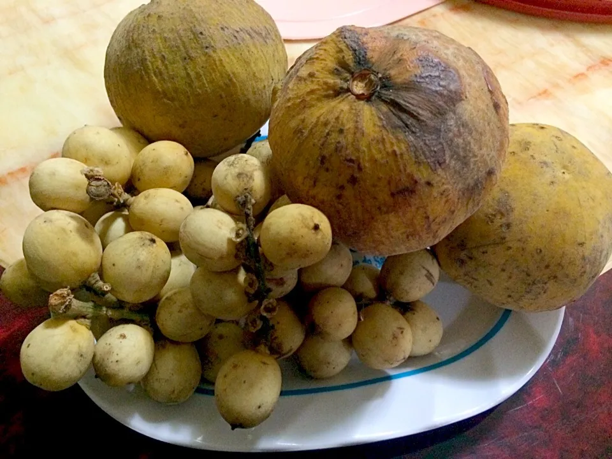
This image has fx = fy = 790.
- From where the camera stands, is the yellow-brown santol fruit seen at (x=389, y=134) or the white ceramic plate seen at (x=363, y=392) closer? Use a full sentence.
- Comparing how far the yellow-brown santol fruit seen at (x=389, y=134) and the white ceramic plate seen at (x=363, y=392) are from the camera, the nearer is the yellow-brown santol fruit.
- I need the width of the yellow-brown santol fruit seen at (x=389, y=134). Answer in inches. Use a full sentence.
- The width across the yellow-brown santol fruit seen at (x=389, y=134) works out to 3.7 inches.
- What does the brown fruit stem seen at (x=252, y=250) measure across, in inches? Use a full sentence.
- For the brown fruit stem seen at (x=252, y=250), the width is 0.2 inches.
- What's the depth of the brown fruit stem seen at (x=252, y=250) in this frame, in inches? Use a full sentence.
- The picture puts the brown fruit stem seen at (x=252, y=250) at a depth of 11.6 inches.
